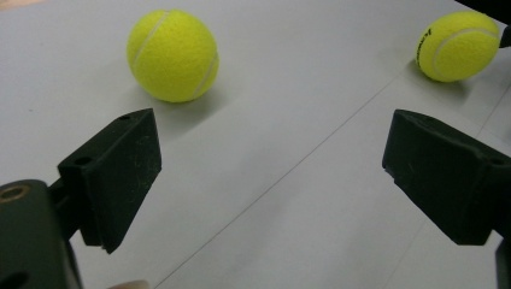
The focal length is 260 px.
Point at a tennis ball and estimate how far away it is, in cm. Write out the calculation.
Pixel: (171, 48)
Edges: (127, 55), (217, 55)
Span in pixels = 217 − 127 = 90 px
Physical span ≈ 6.2 cm
Depth = focal length × physical span ÷ span in pixels = 260 × 6.2 ÷ 90 = 17.9 cm
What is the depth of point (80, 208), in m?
0.066
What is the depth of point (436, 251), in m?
0.176
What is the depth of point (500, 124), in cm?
26.0
